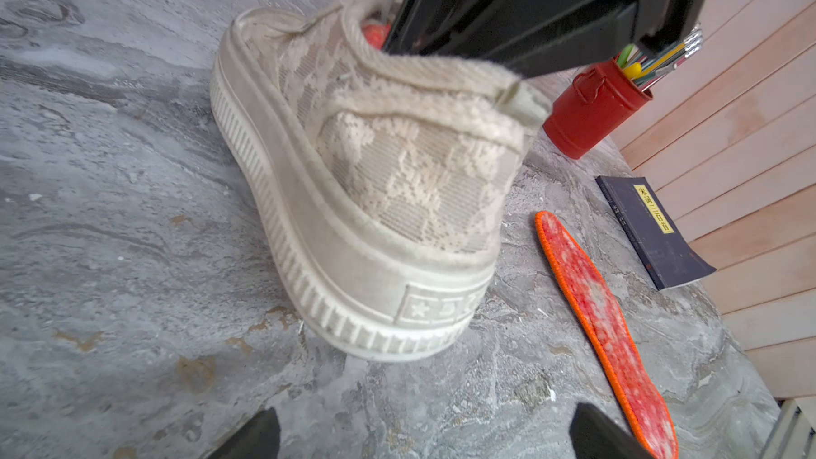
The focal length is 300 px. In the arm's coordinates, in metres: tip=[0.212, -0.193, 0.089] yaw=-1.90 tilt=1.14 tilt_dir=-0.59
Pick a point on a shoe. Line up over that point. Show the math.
Shoe: pixel (378, 147)
Going straight down, the gripper lands at: (348, 438)
Gap right in the picture: about -0.037 m, after correcting for the viewing angle (in raw pixels, the point is right of the landing spot)
Gap up in the picture: about 0.056 m
Picture right, in the arm's axes = (cos(yaw), sin(yaw)) = (cos(-1.90), sin(-1.90)) = (-0.323, -0.946)
Picture up, in the arm's axes = (-sin(yaw), cos(yaw)) = (0.946, -0.323)
Move = gap right * picture right + gap up * picture up = -0.037 * (-0.323, -0.946) + 0.056 * (0.946, -0.323) = (0.065, 0.017) m
New position = tip + move = (0.212, -0.193) + (0.065, 0.017) = (0.277, -0.176) m
Length of the move = sqrt(0.065^2 + 0.017^2) = 0.067 m
Lined up to begin with (within 0.02 m)? 0.067 >= 0.02, so no
